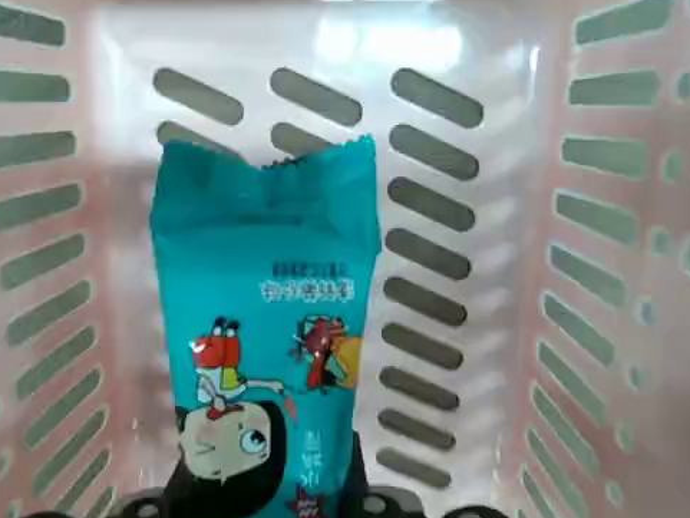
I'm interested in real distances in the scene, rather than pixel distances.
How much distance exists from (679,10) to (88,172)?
0.171 meters

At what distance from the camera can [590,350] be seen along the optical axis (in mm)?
159

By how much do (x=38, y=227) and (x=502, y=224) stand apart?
0.152 metres

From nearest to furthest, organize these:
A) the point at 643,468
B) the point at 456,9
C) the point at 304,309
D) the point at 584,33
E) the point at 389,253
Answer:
the point at 304,309 < the point at 643,468 < the point at 584,33 < the point at 456,9 < the point at 389,253

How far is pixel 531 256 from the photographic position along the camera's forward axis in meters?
0.196

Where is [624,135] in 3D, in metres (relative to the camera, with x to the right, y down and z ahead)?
(0.069, -0.031, 0.142)

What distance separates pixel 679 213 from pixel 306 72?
0.119 m

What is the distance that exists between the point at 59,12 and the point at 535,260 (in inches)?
6.76

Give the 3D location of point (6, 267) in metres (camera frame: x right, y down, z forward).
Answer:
(-0.092, 0.002, 0.144)

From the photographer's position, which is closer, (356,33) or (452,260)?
(356,33)

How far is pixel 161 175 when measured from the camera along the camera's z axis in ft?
0.353

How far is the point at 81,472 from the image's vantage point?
0.614 feet

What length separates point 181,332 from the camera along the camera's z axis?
105mm

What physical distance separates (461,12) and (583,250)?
0.085 meters

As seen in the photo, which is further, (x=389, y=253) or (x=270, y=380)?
(x=389, y=253)

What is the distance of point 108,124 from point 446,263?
130mm

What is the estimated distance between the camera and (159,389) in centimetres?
21.9

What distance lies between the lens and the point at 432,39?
0.185 meters

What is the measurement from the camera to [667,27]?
12.5cm

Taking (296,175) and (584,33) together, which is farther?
(584,33)

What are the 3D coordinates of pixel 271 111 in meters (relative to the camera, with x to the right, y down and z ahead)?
(-0.025, -0.051, 0.191)

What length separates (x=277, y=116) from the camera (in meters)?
0.191

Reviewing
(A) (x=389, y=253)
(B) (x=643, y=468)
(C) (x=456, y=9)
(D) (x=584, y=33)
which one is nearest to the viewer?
(B) (x=643, y=468)
